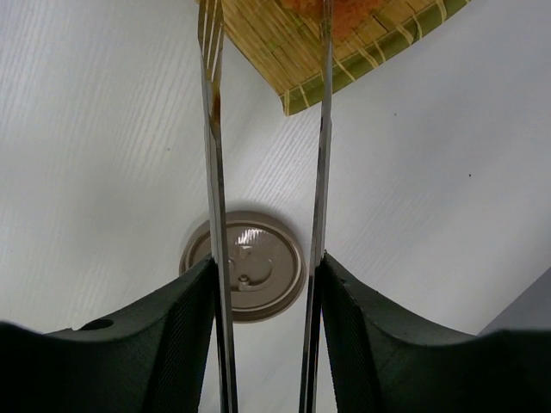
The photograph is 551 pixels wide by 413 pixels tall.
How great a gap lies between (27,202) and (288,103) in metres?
0.239

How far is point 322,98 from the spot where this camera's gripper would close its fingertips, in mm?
130

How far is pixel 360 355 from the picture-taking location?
76mm

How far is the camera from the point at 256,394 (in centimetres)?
41.7

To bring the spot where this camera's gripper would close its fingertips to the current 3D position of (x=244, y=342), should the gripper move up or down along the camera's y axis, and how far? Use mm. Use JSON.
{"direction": "down", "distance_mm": 128}

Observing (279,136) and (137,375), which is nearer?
(137,375)

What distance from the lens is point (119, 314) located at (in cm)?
8.1

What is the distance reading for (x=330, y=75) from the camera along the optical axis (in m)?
0.225

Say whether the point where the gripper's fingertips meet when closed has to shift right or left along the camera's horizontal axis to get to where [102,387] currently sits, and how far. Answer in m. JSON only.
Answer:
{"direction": "left", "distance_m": 0.023}

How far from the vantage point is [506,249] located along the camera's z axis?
1.099 feet

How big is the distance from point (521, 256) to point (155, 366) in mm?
388

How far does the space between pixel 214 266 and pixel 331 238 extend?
0.669 ft

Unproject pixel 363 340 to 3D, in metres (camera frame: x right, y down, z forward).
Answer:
(0.019, 0.028, 0.073)

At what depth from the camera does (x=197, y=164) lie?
0.280 metres

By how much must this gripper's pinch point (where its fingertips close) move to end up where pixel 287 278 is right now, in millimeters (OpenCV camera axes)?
(15, 47, 178)

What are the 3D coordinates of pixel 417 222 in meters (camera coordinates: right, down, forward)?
(0.134, 0.012, 0.315)

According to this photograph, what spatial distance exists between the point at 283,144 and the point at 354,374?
0.216 m

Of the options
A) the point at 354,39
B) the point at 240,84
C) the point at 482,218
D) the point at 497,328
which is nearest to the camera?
the point at 354,39

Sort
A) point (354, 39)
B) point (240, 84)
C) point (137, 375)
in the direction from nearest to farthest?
1. point (137, 375)
2. point (354, 39)
3. point (240, 84)

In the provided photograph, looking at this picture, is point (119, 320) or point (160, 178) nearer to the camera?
point (119, 320)

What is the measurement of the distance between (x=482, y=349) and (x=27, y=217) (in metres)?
0.351

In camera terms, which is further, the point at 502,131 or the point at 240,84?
the point at 502,131

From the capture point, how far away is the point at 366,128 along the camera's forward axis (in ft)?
0.895

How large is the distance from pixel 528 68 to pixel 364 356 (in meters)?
0.291

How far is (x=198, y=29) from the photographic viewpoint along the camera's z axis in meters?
0.235

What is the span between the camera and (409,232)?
12.60 inches

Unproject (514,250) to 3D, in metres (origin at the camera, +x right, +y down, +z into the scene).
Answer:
(0.241, 0.042, 0.336)
